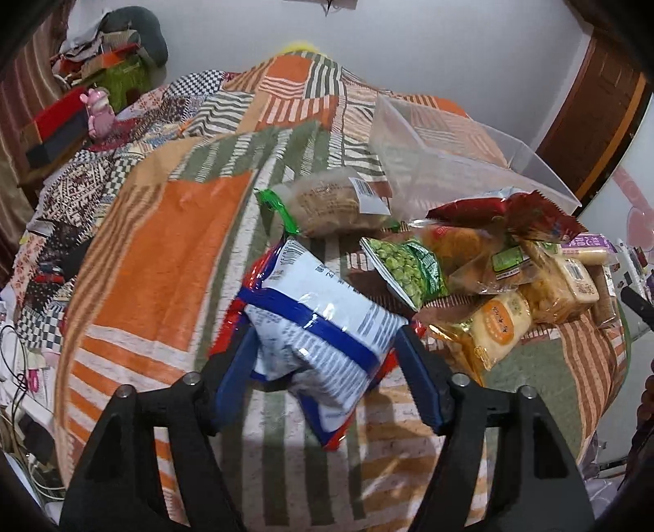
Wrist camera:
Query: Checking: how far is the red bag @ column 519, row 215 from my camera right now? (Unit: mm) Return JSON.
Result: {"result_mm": 116}
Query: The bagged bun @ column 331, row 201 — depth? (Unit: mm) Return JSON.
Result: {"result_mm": 170}
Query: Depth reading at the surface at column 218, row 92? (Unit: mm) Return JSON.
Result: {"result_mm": 424}
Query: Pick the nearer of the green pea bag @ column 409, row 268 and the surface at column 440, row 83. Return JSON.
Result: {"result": "green pea bag @ column 409, row 268"}
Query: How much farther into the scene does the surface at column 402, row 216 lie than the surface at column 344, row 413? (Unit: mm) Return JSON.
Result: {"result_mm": 109}
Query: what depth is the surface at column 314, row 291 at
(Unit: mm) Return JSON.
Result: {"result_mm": 112}
